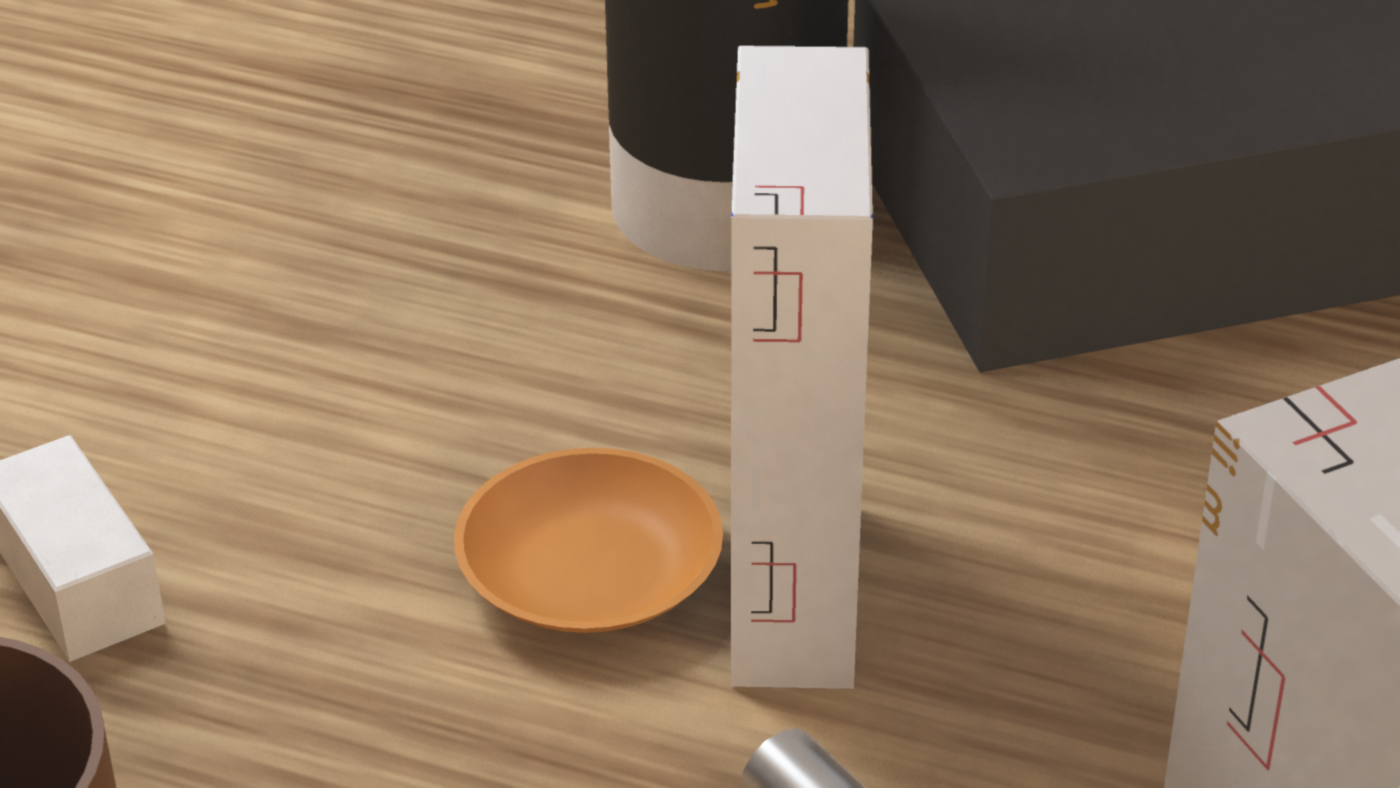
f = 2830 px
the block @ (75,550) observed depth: 88 cm.
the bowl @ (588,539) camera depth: 92 cm.
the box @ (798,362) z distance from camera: 79 cm.
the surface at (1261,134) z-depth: 98 cm.
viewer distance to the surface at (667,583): 91 cm.
